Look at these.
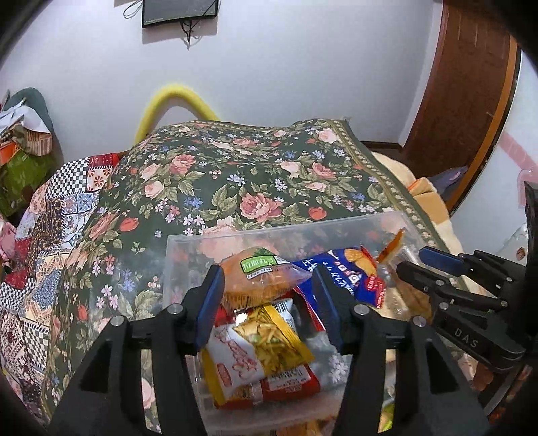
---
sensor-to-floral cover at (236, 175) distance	30.5 cm.
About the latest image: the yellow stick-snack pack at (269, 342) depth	13.3 cm.
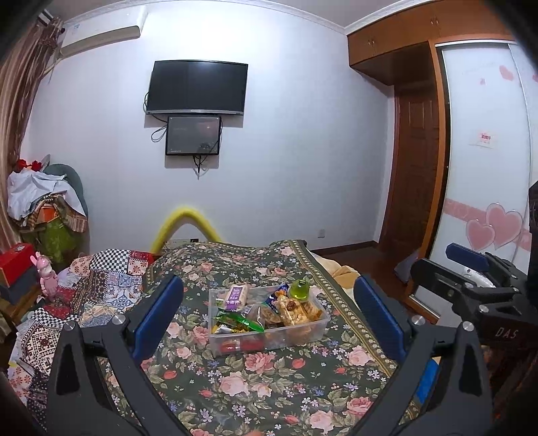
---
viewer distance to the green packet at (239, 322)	37.5 cm.
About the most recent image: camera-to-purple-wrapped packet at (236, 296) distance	40.5 cm.
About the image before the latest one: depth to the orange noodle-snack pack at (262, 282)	15.1 cm.
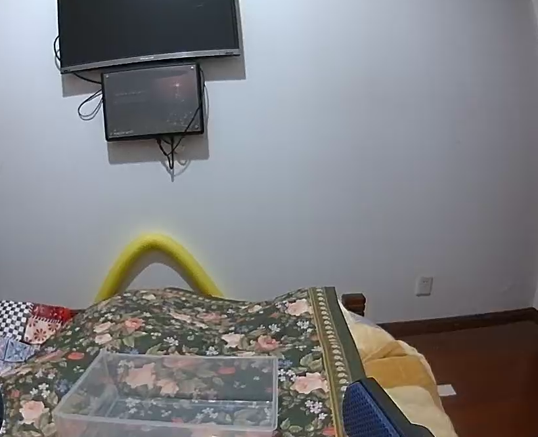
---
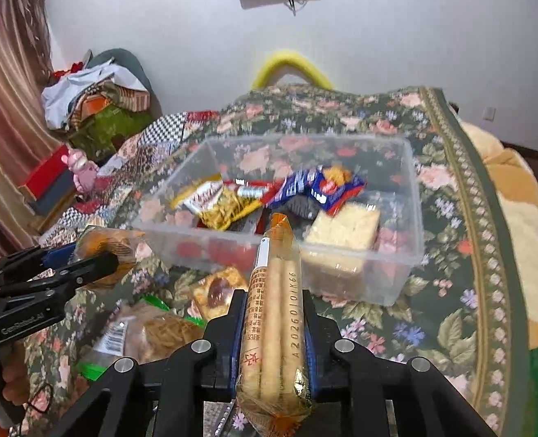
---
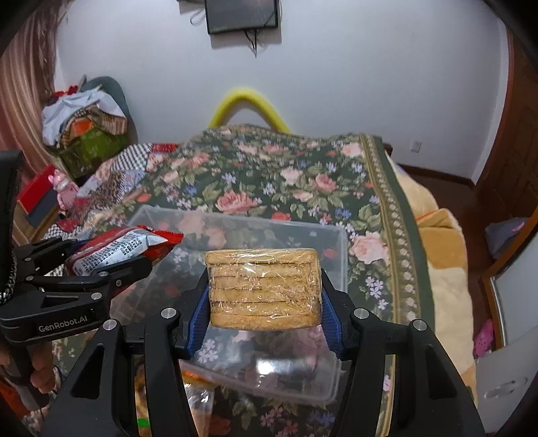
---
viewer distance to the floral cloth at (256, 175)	37.4 cm.
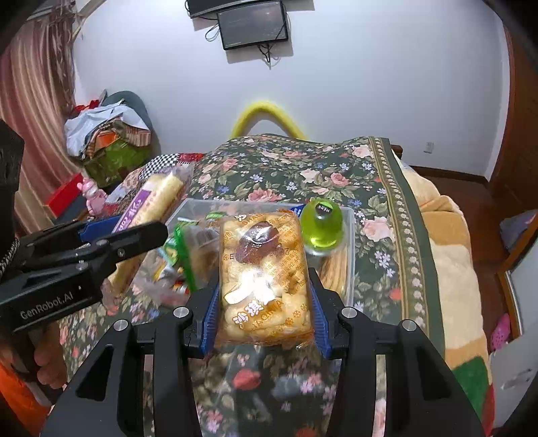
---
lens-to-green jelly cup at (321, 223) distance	19.4 cm.
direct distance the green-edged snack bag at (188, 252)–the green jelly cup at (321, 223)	13.3 cm.
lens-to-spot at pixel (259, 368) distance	18.0 cm.
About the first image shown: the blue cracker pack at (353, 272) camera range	17.3 cm.
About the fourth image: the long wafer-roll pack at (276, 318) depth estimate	8.3 cm.
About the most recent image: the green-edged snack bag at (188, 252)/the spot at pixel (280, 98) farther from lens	The spot at pixel (280, 98).
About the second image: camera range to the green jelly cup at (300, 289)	46.2 cm.
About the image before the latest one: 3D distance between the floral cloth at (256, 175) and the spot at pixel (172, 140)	132.4 cm.
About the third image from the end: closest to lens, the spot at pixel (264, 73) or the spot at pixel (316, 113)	The spot at pixel (316, 113).
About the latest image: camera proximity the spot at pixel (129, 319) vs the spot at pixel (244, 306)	The spot at pixel (244, 306).
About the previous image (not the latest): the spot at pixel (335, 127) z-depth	121.3 cm.
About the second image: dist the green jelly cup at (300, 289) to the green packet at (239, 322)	16.3 cm.
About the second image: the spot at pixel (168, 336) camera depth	37.7 cm.
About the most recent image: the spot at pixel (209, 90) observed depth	117.5 cm.
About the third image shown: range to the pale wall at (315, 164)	170.2 cm.
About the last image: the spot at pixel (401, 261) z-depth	23.8 cm.
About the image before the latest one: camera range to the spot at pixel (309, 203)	32.1 cm.
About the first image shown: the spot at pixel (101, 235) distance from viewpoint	22.0 cm.
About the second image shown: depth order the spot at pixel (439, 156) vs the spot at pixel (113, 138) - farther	The spot at pixel (113, 138).
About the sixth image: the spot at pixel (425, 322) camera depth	16.6 cm.
